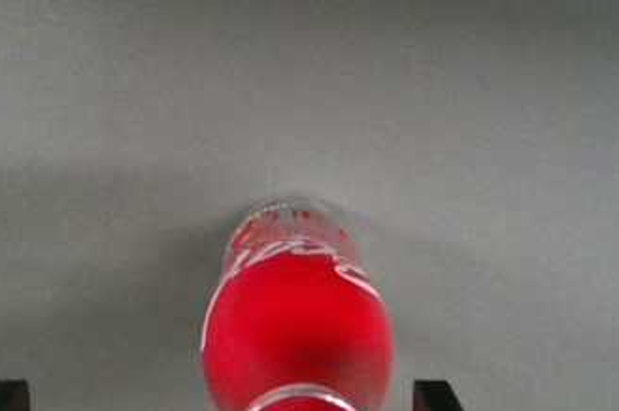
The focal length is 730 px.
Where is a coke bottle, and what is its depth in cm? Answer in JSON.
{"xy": [297, 330], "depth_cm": 16.5}
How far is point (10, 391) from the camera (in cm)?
13.5
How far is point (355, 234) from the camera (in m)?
0.298
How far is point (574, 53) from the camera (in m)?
0.291
